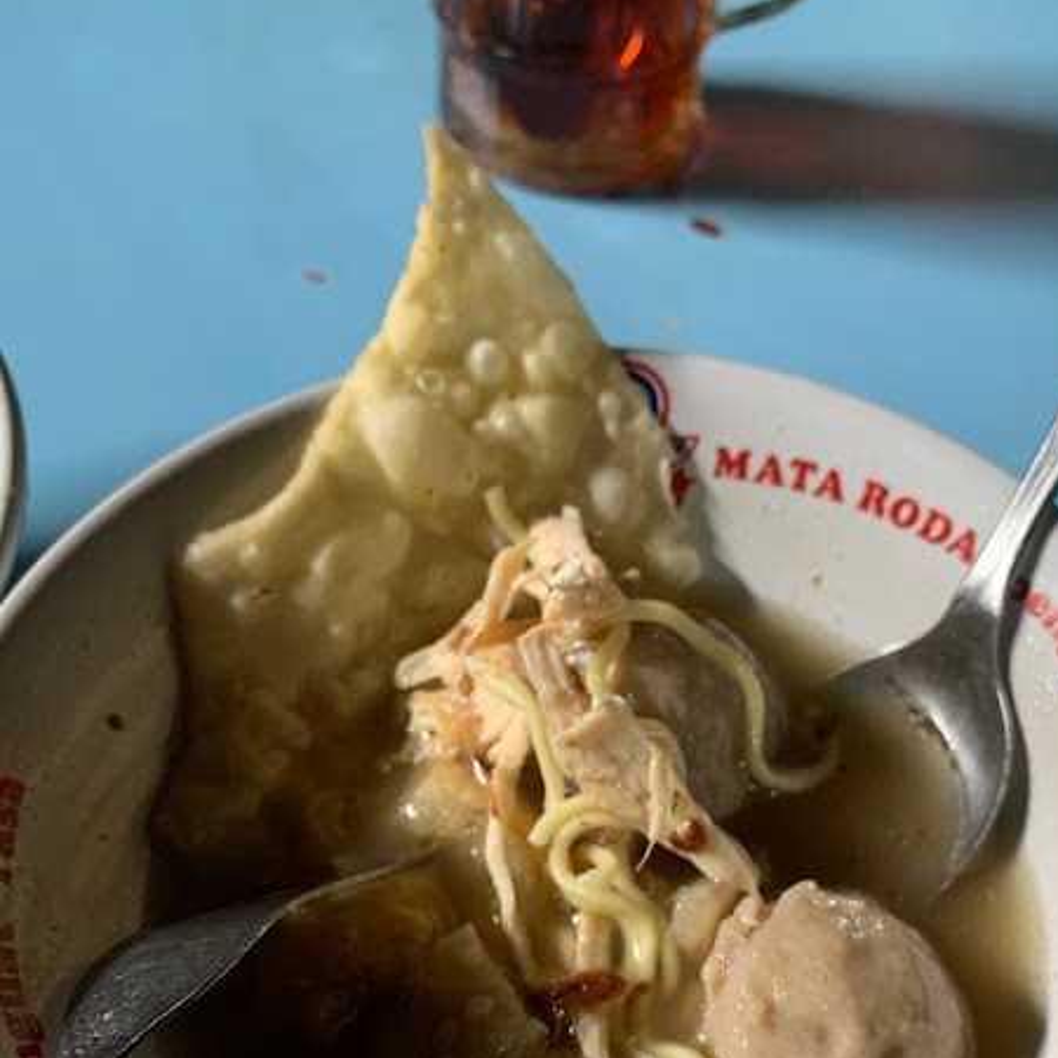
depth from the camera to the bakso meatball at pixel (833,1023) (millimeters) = 366
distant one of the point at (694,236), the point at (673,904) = point at (694,236)
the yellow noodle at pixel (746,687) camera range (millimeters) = 406
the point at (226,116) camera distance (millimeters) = 512
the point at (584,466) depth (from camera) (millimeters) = 405
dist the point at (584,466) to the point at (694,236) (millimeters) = 107
